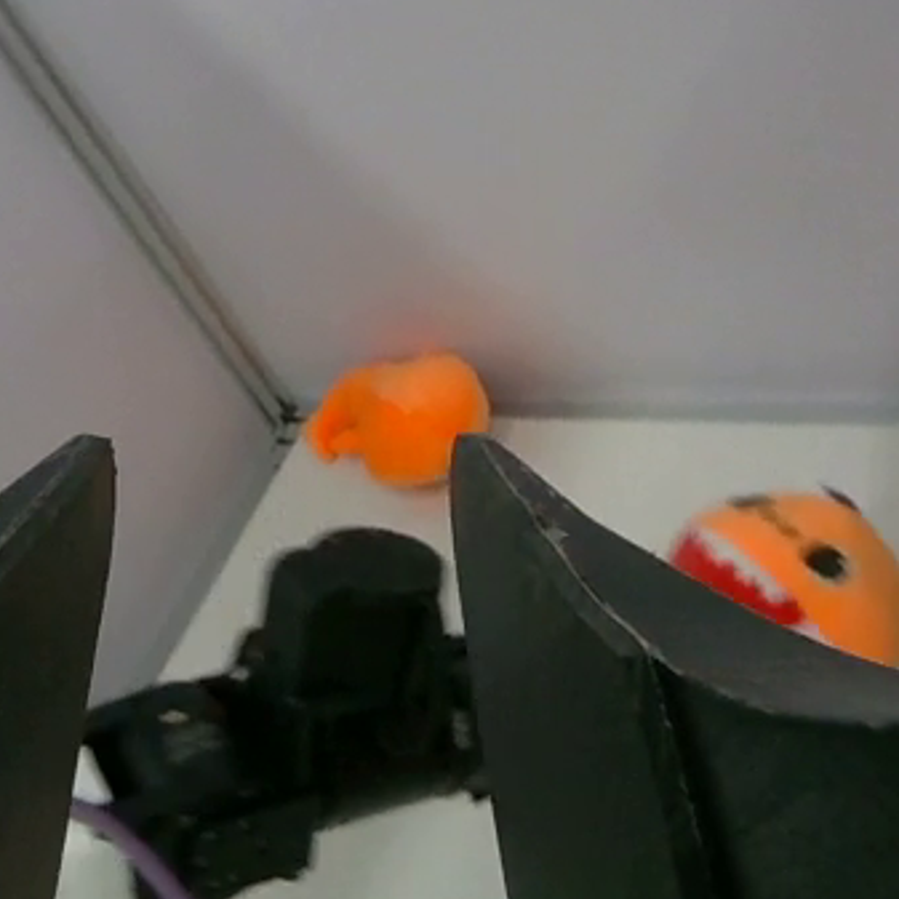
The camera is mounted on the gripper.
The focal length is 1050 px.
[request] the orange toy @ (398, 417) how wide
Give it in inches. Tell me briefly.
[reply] 4.4 inches, roughly.
